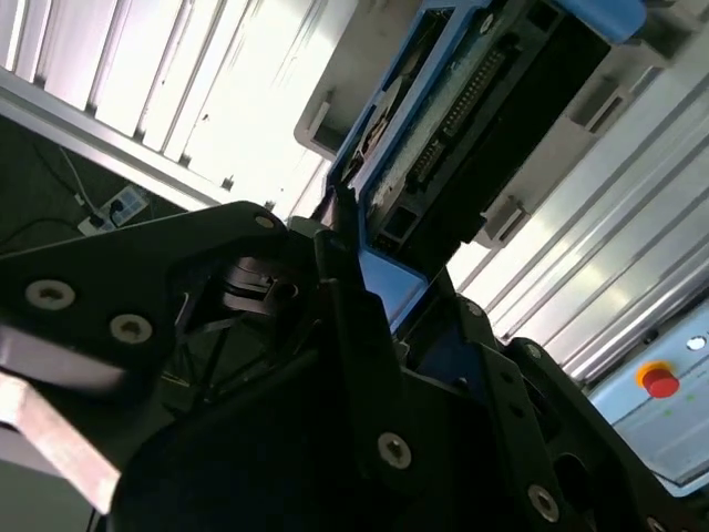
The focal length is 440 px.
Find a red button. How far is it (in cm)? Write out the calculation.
Pixel: (660, 382)
Opposite edges: (650, 371), (670, 395)
Size in pixels = sqrt((670 - 650)^2 + (395 - 371)^2) = 31 px
Actual size: about 2.9 cm
Depth = focal length * actual size / size in pixels = 440 * 2.9 / 31 = 41.2 cm
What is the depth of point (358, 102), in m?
0.342
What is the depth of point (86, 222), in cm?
126.9
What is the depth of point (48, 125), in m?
0.351
